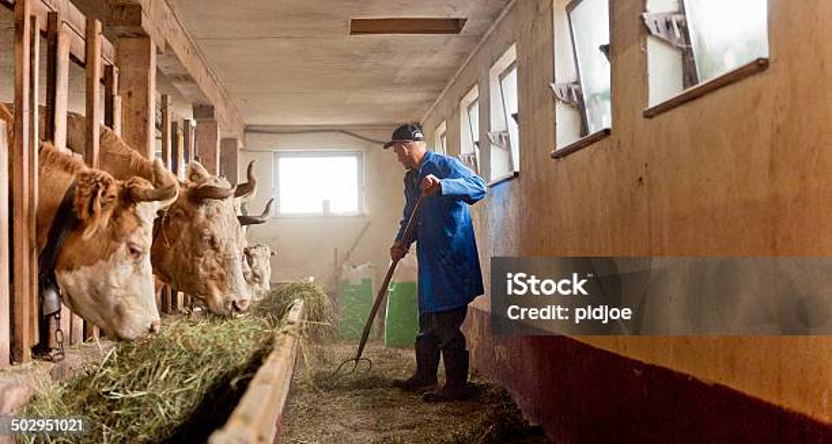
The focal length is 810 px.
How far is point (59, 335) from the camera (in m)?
3.54
